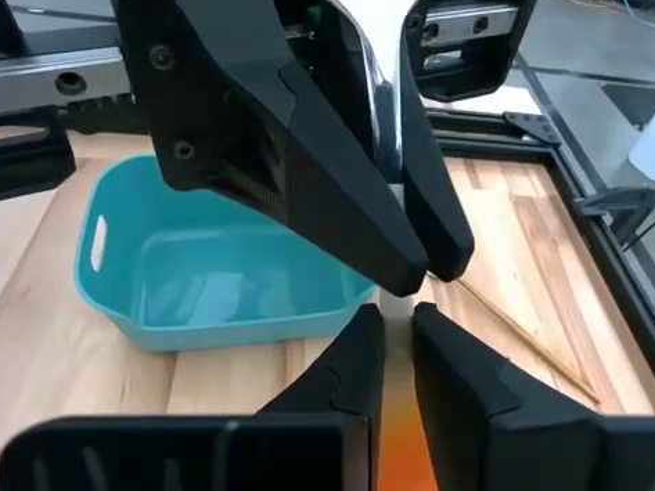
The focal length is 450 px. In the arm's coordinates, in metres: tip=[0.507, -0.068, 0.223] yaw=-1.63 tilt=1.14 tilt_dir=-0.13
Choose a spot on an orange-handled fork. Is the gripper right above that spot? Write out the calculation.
Orange-handled fork: pixel (387, 90)
Spot straight below the gripper: (403, 320)
Gap right in the picture ≈ -0.011 m
Gap up in the picture ≈ 0.030 m
Picture right, in the arm's axes = (cos(yaw), sin(yaw)) = (cos(-1.63), sin(-1.63)) = (-0.059, -0.998)
Picture up, in the arm's axes = (-sin(yaw), cos(yaw)) = (0.998, -0.059)
Move = gap right × picture right + gap up × picture up = -0.011 × (-0.059, -0.998) + 0.030 × (0.998, -0.059) = (0.031, 0.009) m
New position = tip + move = (0.507, -0.068) + (0.031, 0.009) = (0.538, -0.059) m
Distance to move = √(0.031² + 0.009²) = 0.032 m
Lined up (within 0.02 m)? 0.032 ≥ 0.02, so no
